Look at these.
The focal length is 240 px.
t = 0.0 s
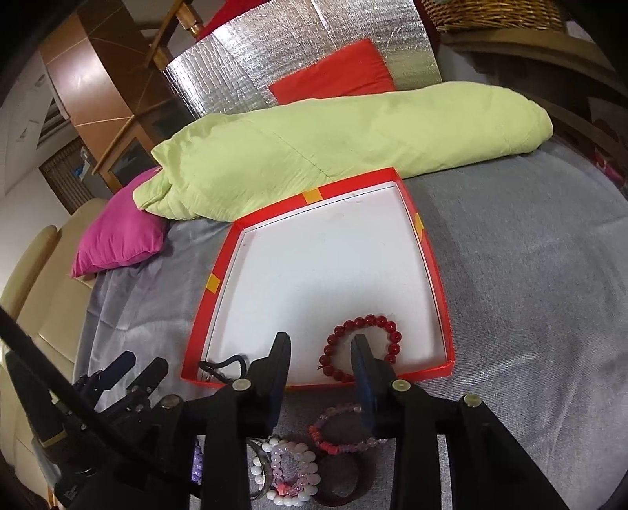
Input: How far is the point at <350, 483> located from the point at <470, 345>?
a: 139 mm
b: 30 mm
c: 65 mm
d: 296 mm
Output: a
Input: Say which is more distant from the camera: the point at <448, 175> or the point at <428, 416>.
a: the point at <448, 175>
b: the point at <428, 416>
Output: a
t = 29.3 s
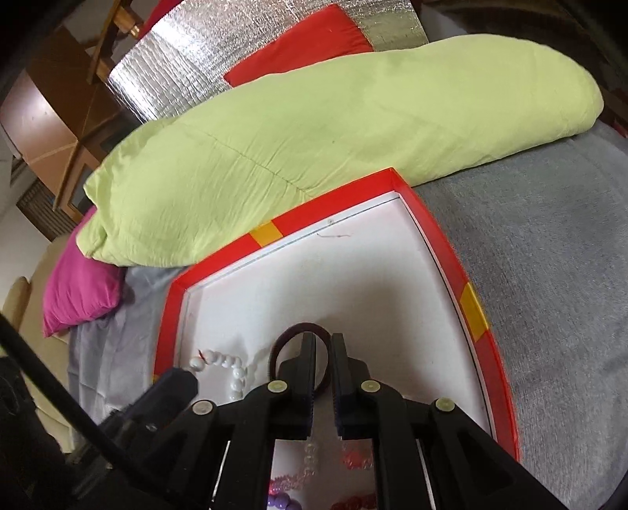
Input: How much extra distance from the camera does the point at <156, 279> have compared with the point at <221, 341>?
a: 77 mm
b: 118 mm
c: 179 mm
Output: c
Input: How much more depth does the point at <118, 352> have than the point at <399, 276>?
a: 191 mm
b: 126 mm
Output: a
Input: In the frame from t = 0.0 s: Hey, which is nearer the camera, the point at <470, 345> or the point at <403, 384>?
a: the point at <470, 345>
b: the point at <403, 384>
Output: b
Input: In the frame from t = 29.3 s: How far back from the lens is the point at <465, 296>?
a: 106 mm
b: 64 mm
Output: a
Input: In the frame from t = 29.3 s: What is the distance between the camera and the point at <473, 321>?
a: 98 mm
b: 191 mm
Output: a
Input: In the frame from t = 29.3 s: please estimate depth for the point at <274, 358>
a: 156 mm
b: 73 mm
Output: a
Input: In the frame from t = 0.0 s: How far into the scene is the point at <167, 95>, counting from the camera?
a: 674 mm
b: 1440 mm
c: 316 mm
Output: a
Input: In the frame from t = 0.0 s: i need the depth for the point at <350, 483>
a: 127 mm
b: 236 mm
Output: a
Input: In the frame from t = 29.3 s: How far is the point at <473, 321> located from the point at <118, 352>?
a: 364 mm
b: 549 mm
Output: b
